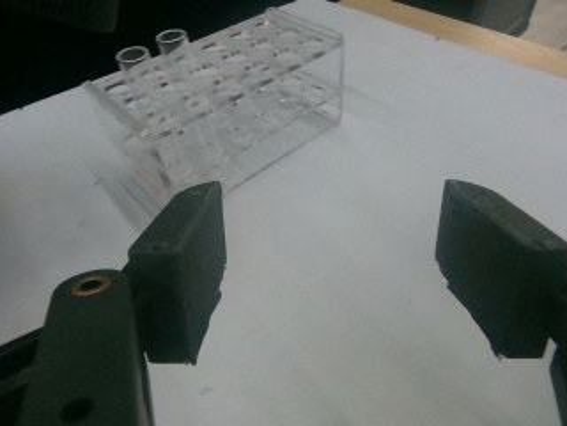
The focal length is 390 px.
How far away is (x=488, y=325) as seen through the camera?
0.08 meters

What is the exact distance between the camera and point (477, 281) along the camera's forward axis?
84 mm

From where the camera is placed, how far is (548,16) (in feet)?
6.47

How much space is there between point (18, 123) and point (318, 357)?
0.34 meters

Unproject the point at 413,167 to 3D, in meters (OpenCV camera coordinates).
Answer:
(0.094, -0.032, 0.272)

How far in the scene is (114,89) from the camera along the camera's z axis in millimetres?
243

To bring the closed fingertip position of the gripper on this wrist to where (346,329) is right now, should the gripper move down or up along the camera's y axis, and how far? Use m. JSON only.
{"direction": "down", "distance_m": 0.051}

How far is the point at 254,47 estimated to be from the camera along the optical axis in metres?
0.27

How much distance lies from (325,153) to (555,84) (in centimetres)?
22.7

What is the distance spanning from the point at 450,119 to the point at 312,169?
126 mm

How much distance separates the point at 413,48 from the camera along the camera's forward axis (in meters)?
0.39

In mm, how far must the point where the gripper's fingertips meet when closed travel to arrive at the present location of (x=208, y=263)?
39

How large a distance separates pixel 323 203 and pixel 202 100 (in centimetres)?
9.9

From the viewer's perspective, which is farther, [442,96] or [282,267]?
[442,96]

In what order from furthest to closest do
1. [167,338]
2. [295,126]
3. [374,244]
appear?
[295,126]
[374,244]
[167,338]

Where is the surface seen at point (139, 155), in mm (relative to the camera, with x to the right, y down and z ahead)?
(-90, -36, 245)

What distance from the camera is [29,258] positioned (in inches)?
9.72

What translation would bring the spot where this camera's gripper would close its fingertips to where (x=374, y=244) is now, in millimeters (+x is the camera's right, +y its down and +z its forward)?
(40, 10, 118)

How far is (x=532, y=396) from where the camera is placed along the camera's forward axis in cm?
16.5

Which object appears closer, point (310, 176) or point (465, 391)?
point (465, 391)

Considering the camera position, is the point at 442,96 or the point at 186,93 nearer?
the point at 186,93

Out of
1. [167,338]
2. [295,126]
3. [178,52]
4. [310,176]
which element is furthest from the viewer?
[295,126]

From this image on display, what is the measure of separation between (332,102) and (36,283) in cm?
25.2

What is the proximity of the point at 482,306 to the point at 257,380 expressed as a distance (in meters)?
0.13

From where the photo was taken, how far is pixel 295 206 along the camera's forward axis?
0.840 ft

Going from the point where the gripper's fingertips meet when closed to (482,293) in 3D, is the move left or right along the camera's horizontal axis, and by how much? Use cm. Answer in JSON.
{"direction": "right", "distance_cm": 2.9}

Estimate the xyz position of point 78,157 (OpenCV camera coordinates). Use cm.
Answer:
(-16.2, -4.4, 31.2)
